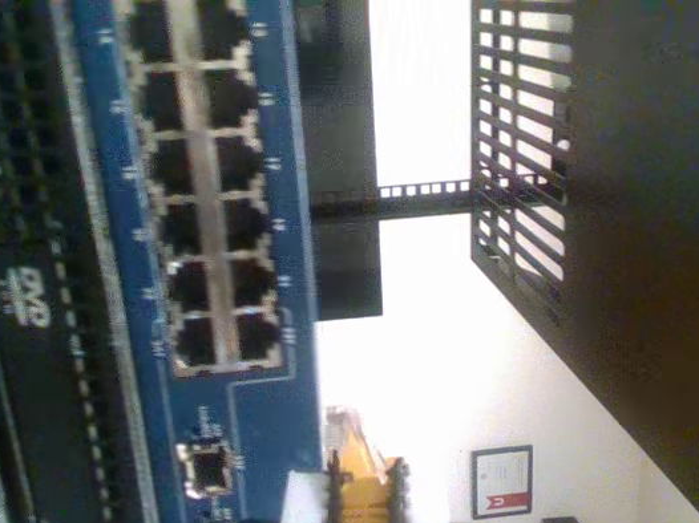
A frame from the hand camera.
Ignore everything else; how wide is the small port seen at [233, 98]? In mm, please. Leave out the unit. 10
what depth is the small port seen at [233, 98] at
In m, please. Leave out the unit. 0.179
